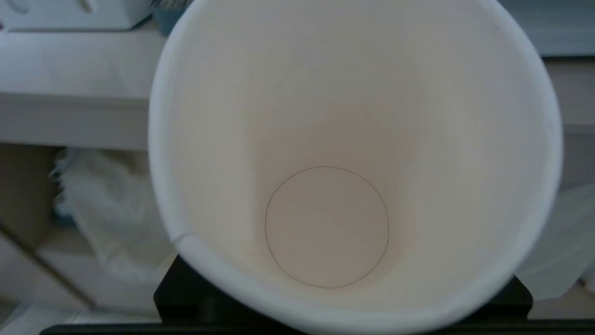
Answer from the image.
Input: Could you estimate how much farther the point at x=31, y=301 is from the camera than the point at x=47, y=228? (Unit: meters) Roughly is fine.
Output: 0.22
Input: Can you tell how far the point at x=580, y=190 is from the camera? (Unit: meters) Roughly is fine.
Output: 0.56
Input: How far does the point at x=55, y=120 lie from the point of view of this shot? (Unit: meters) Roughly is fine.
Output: 0.46
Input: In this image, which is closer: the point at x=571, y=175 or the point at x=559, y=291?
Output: point at x=571, y=175
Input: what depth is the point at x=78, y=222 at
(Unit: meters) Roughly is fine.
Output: 0.77
